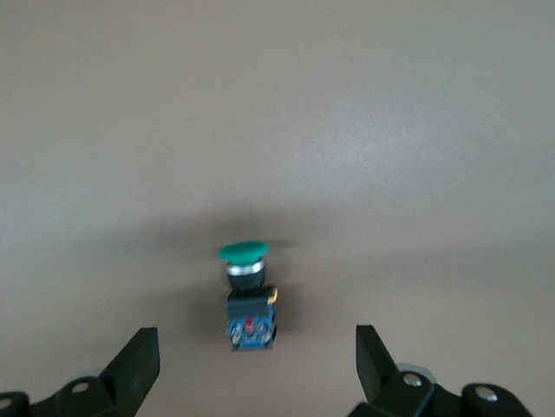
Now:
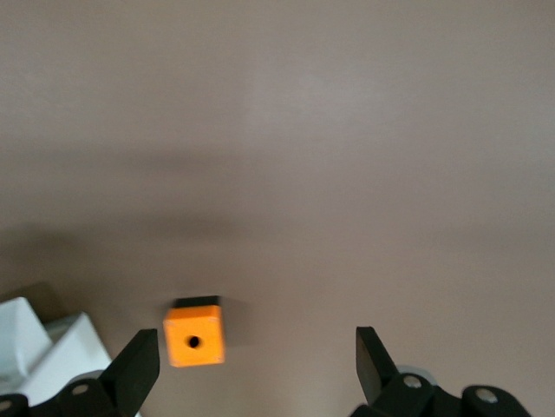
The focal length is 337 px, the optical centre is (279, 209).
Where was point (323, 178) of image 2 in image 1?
[345, 304]
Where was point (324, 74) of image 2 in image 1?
[300, 130]
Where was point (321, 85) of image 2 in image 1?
[299, 150]
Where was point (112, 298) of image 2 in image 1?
out of view
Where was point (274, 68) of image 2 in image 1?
[214, 143]
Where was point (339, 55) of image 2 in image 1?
[317, 93]
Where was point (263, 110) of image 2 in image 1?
[212, 215]
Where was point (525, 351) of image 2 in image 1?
out of view
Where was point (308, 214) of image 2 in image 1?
[333, 371]
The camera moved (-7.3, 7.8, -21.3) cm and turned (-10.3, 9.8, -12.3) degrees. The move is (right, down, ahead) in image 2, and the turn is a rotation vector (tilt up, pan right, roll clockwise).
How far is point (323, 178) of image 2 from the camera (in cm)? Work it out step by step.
Same point in image 1: (345, 304)
Lens distortion: small
Corrected for the turn = (345, 304) rotated by (10.3, -9.8, 12.3) degrees = (271, 246)
Disparity in y = 246 - 178 = 68 px
Pixels from centre = 246 - 209 = 37 px
Depth = (focal length · move down - pixels from centre · move ahead) / disparity = (337 · 7.8 - 37 · (-21.3)) / 68 = (2628.6 - (-788.1)) / 68 = 3416.7 / 68 = 50.2 cm
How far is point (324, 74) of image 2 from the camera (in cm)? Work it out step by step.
Same point in image 1: (300, 130)
Lens distortion: small
Corrected for the turn = (300, 130) rotated by (10.3, -9.8, 12.3) degrees = (266, 63)
Disparity in x = 266 - 324 = -58 px
Pixels from centre = 266 - 279 = -13 px
Depth = (focal length · move right - pixels from centre · move ahead) / disparity = (337 · (-7.3) - (-13) · (-21.3)) / (-58) = (-2460.1 - 276.9) / (-58) = -2737 / (-58) = 47.2 cm
